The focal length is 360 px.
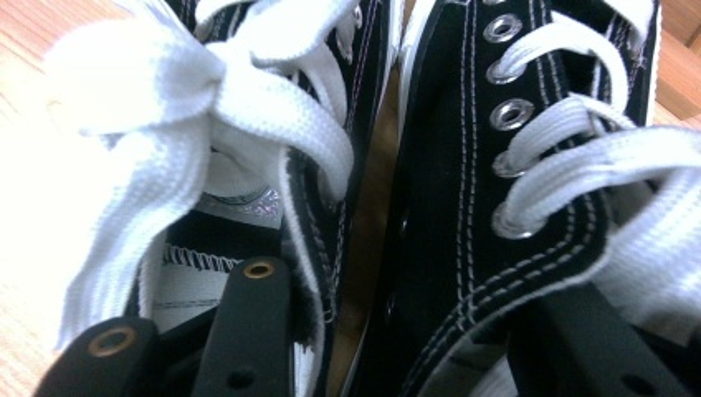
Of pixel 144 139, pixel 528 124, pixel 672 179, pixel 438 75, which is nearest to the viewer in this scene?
pixel 144 139

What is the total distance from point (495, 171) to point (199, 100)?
70 millimetres

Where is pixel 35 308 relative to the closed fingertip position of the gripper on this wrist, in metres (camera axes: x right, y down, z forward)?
(-0.123, 0.031, 0.017)

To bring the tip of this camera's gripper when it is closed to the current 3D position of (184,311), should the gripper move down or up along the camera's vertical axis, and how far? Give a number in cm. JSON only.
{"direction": "down", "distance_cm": 2.6}

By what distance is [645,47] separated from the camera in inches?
4.08

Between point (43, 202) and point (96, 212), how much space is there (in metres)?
0.123

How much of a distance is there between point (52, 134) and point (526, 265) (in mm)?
170

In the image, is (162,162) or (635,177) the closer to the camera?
(162,162)

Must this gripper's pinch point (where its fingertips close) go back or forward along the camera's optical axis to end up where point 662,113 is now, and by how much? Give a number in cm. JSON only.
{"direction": "forward", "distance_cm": 4.9}

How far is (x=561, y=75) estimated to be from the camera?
0.091m

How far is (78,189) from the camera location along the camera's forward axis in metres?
0.137

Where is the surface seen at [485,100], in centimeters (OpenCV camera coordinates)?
(3.8, -2.8, 10.0)

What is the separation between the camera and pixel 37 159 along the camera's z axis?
13.8cm

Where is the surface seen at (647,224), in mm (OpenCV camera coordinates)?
(59, 5, 70)

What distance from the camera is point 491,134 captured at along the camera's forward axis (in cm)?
9.4

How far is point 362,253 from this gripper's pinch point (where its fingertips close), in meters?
0.032

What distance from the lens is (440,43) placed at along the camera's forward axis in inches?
4.72

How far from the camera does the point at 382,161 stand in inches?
5.74

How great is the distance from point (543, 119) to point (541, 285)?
44 mm

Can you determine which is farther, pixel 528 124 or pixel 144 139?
pixel 528 124

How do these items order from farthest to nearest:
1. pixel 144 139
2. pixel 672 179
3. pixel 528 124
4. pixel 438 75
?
pixel 438 75 → pixel 528 124 → pixel 672 179 → pixel 144 139

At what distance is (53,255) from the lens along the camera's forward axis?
0.132 meters

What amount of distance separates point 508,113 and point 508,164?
1.6 cm

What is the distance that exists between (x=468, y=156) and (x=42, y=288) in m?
0.155

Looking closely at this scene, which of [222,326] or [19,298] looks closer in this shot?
[222,326]

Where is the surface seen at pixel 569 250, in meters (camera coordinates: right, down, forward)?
(0.041, 0.009, 0.066)

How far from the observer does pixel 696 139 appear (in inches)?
2.62
